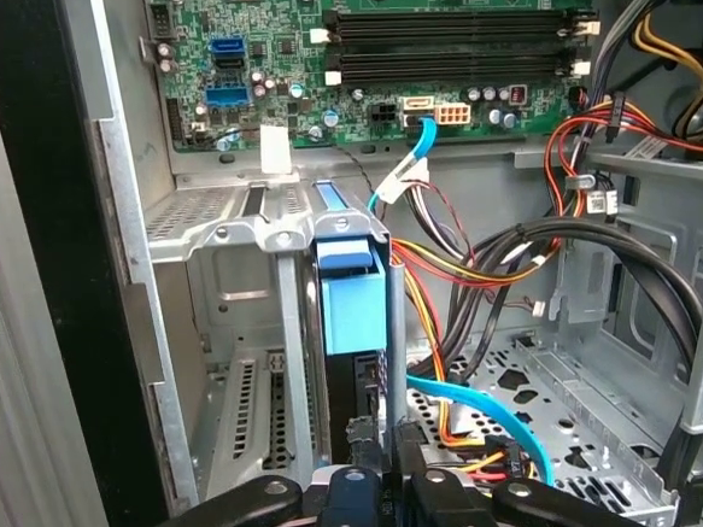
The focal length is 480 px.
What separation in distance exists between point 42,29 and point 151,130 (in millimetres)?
138

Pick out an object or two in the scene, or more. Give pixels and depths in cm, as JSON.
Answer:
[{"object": "disk", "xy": [353, 310], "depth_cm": 15.9}]

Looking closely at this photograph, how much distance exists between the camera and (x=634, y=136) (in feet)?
0.91

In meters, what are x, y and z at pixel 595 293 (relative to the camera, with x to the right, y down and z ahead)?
(0.148, 0.018, 0.288)

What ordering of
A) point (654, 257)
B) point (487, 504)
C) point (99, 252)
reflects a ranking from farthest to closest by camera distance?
point (654, 257) → point (99, 252) → point (487, 504)

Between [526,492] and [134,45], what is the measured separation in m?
0.24

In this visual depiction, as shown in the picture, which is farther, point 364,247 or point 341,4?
point 341,4

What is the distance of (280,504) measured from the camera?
0.10m

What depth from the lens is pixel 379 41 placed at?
26.1 centimetres

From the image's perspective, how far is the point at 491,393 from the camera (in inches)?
11.75

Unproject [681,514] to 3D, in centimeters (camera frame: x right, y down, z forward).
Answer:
(14.0, 10.6, 19.8)

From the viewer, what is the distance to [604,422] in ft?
0.81

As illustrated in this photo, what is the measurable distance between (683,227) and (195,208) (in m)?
0.23

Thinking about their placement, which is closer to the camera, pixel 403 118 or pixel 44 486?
pixel 403 118

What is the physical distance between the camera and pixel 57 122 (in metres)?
0.11

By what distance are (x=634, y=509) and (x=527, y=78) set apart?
0.23 m

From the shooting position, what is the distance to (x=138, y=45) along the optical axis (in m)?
0.23

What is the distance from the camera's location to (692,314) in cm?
21.0
